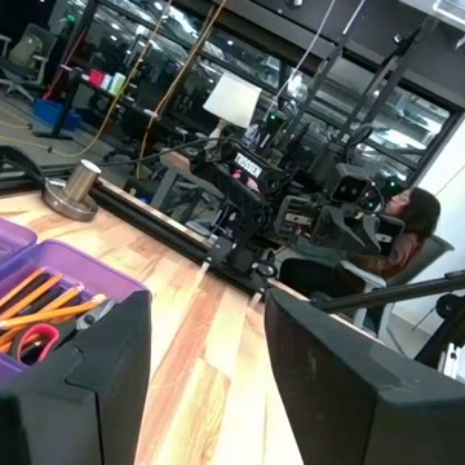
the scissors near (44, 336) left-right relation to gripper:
left
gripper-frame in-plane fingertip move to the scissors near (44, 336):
left by 117 mm and down by 137 mm
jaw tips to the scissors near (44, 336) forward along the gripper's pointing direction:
196 mm
